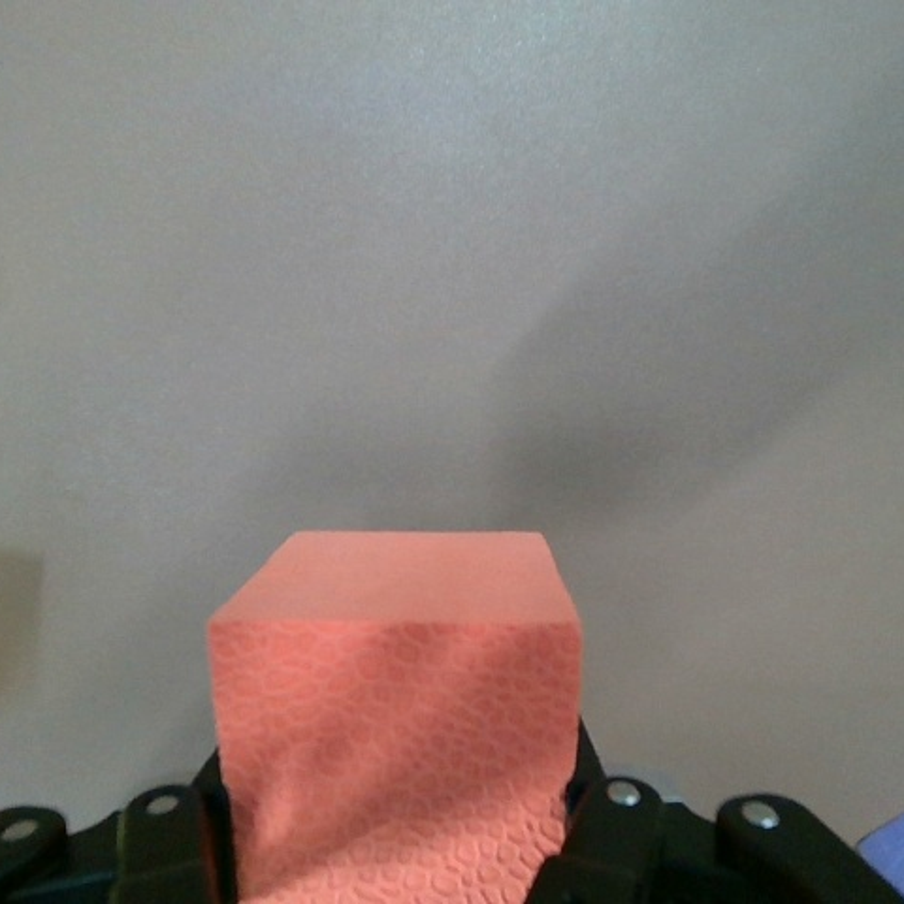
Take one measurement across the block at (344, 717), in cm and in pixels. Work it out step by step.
Physical size ≈ 5.7 cm
Edge pixels: (215, 717), (577, 717)
Size in the image = 577 - 215 = 362 px
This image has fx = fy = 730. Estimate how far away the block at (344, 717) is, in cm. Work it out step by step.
Distance from the camera = focal length * physical size / size in the image = 730 * 5.7 / 362 = 11.5 cm
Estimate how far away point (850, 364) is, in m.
0.255
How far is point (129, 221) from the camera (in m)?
0.243
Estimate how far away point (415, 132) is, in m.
0.236
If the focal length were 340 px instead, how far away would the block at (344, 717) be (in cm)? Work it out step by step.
Distance from the camera = focal length * physical size / size in the image = 340 * 5.7 / 362 = 5.4 cm
